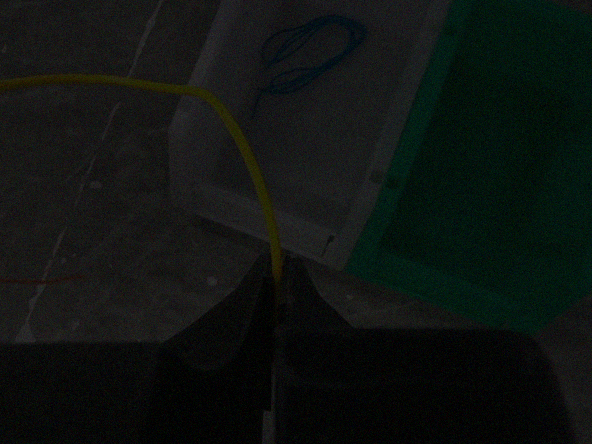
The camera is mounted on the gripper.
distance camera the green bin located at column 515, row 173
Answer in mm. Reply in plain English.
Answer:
Maybe 312 mm.
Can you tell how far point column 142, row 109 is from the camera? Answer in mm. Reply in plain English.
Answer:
It's 331 mm away.
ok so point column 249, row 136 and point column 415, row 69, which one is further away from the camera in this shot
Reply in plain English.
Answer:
Point column 249, row 136 is further away.
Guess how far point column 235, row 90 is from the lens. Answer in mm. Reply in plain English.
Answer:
Close to 296 mm.
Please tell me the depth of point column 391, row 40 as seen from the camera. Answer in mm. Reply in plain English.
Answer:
Depth: 317 mm.
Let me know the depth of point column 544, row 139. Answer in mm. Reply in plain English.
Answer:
The depth is 311 mm.
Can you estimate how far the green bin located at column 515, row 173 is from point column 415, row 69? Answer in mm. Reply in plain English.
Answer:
~124 mm
